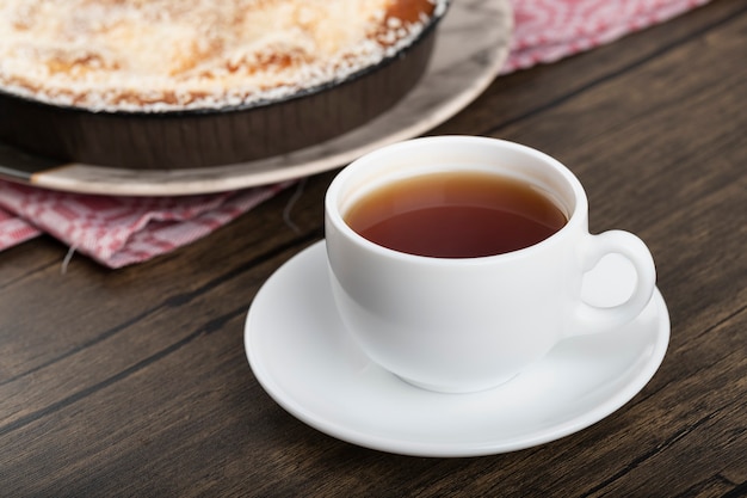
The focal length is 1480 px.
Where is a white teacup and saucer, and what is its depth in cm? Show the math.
Pixel: (460, 395)
Endpoints: (245, 342), (667, 313)
Size in the image = √((667 − 245)² + (342 − 313)²) = 423 px
True size ≈ 14.9 cm
Distance from the camera = focal length × true size ÷ size in the image = 1480 × 14.9 ÷ 423 = 52.1 cm
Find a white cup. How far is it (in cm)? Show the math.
Pixel: (470, 291)
Endpoints: (329, 268), (654, 282)
Size in the image = √((654 − 329)² + (282 − 268)²) = 325 px
True size ≈ 11.1 cm
Distance from the camera = focal length × true size ÷ size in the image = 1480 × 11.1 ÷ 325 = 50.5 cm
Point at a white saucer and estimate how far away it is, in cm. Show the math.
Pixel: (427, 417)
Endpoints: (248, 360), (642, 385)
Size in the image = √((642 − 248)² + (385 − 360)²) = 395 px
True size ≈ 13.9 cm
Distance from the camera = focal length × true size ÷ size in the image = 1480 × 13.9 ÷ 395 = 52.1 cm
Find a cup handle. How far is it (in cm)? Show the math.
Pixel: (639, 293)
Endpoints: (600, 331), (630, 233)
Size in the image = √((630 − 600)² + (331 − 233)²) = 102 px
True size ≈ 3.6 cm
Distance from the camera = focal length × true size ÷ size in the image = 1480 × 3.6 ÷ 102 = 52.2 cm
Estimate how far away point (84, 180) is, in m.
0.675
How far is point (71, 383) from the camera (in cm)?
57.4
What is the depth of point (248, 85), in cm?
66.5
